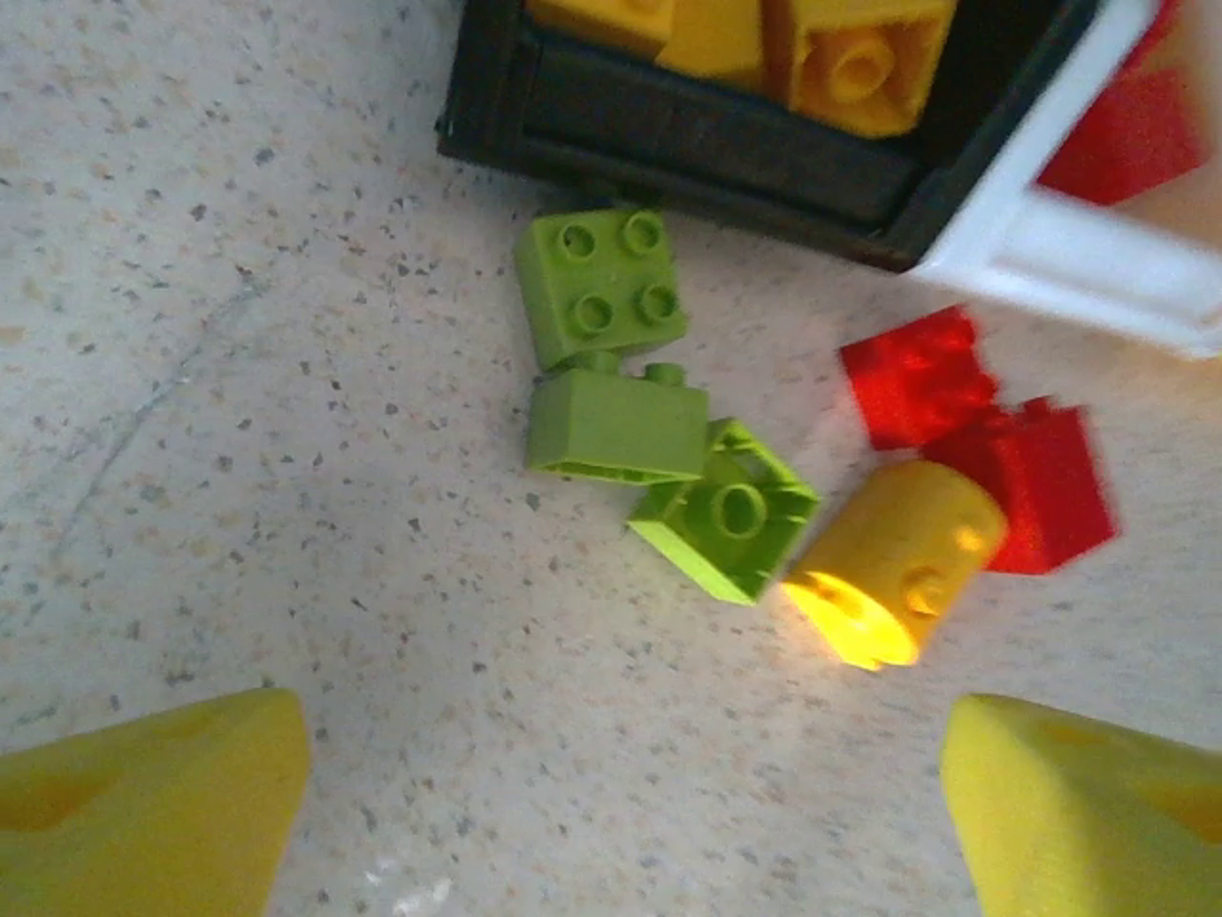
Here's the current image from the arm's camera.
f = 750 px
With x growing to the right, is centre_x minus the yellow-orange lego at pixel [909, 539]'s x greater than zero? no
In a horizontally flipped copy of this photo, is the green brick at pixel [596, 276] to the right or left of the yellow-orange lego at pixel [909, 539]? right
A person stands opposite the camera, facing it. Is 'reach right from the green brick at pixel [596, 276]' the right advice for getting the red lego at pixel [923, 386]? no
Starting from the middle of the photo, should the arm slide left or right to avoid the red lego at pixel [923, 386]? left
